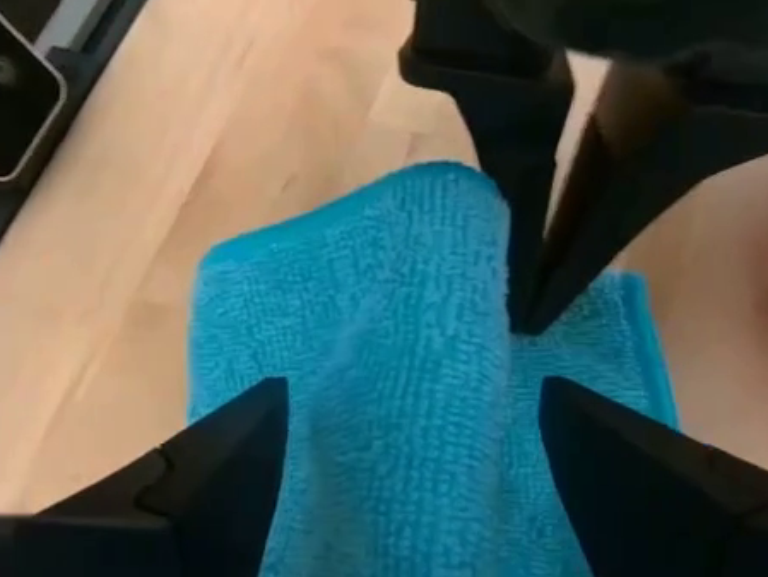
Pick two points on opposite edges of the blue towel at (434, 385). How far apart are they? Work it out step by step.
Actual size ≈ 11.6 cm
Endpoints: (192, 385), (667, 385)
Apparent size = 667 − 192 = 475 px
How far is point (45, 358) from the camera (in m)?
0.172
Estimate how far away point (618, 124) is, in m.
0.109
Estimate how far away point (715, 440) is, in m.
0.142
